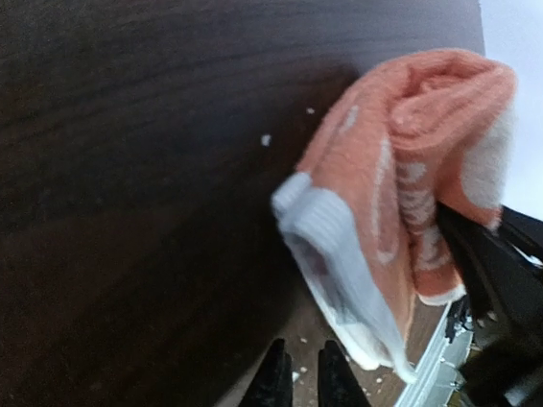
How far are the fingers' ends from the towel located at (414, 137)? Report lengths in millimetres. Roughly is fine. Tell me briefly.
Answer:
77 mm in a straight line.
